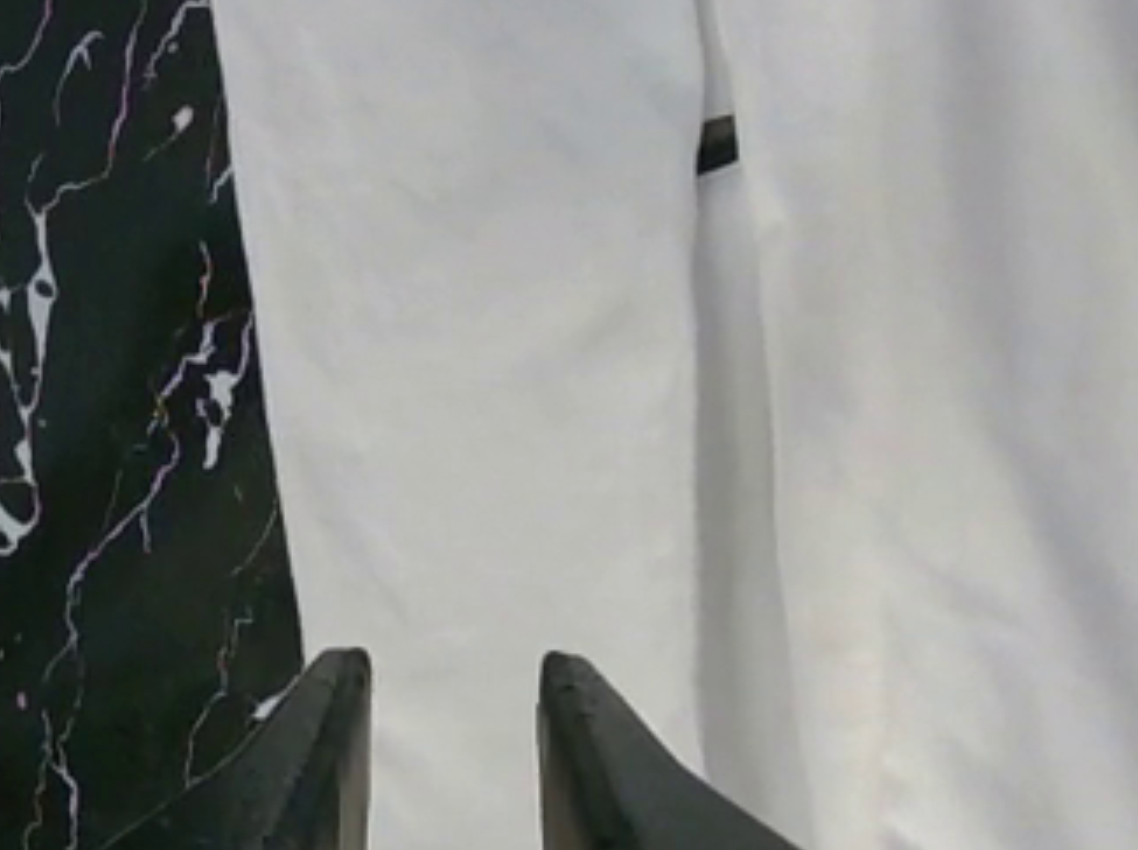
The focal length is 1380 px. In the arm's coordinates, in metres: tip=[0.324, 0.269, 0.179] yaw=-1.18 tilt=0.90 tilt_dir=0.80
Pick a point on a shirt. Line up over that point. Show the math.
Shirt: pixel (488, 180)
Spot straight below the gripper: (804, 551)
Gap right in the image: about -0.072 m
Gap up in the image: about 0.084 m
Image right, in the arm's axes = (cos(yaw), sin(yaw)) = (cos(-1.18), sin(-1.18)) = (0.381, -0.925)
Image up, in the arm's axes = (-sin(yaw), cos(yaw)) = (0.925, 0.381)
Move = gap right * image right + gap up * image up = -0.072 * (0.381, -0.925) + 0.084 * (0.925, 0.381) = (0.050, 0.099) m
Target = tip + move = (0.324, 0.269) + (0.050, 0.099) = (0.374, 0.368) m
Distance to move = sqrt(0.050^2 + 0.099^2) = 0.111 m
Lined up to begin with (within 0.02 m)? 0.111 >= 0.02, so no
